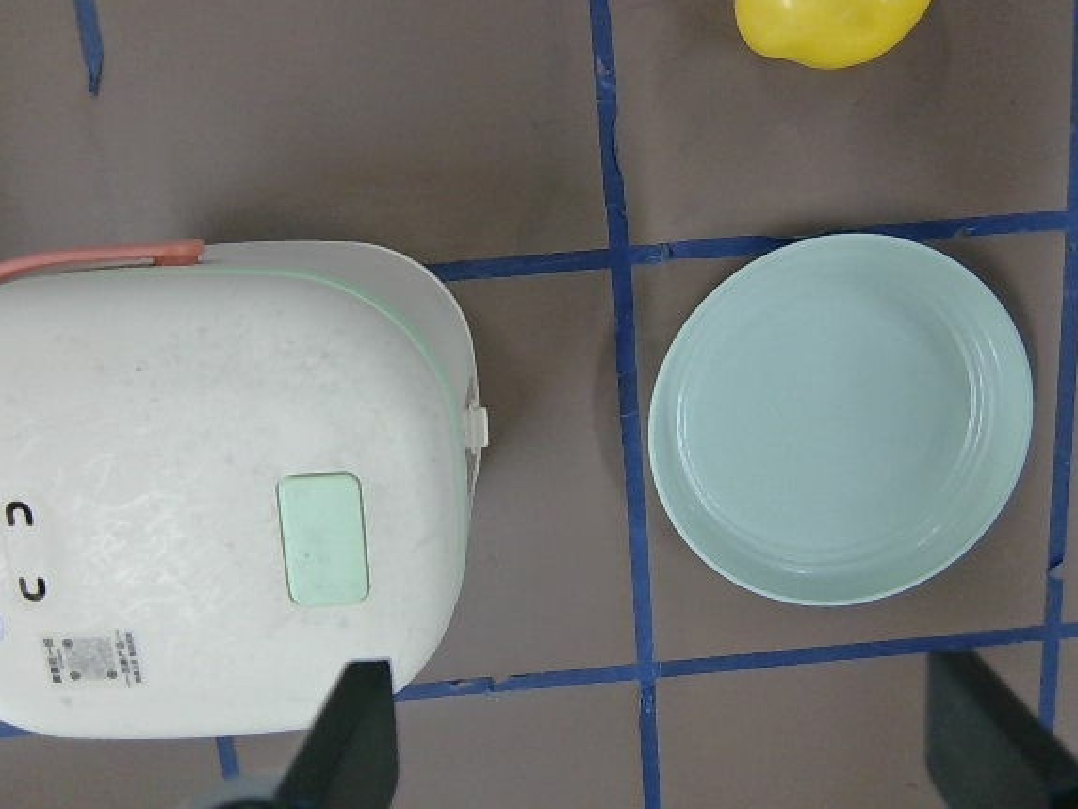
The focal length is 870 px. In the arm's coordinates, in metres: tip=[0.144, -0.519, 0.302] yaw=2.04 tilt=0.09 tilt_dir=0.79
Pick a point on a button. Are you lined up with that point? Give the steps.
Button: at (325, 540)
Where the gripper would land: (598, 365)
Gap right in the picture ≈ -0.095 m
Gap up in the picture ≈ -0.019 m
Picture right, in the arm's axes = (cos(yaw), sin(yaw)) = (cos(2.04), sin(2.04)) = (-0.452, 0.892)
Picture up, in the arm's axes = (-sin(yaw), cos(yaw)) = (-0.892, -0.452)
Move = gap right * picture right + gap up * picture up = -0.095 * (-0.452, 0.892) + (-0.019) * (-0.892, -0.452) = (0.060, -0.076) m
Target = tip + move = (0.144, -0.519) + (0.060, -0.076) = (0.204, -0.595) m
Distance to move = sqrt(0.060^2 + (-0.076)^2) = 0.097 m
Lined up (within 0.02 m)? 0.097 >= 0.02, so no
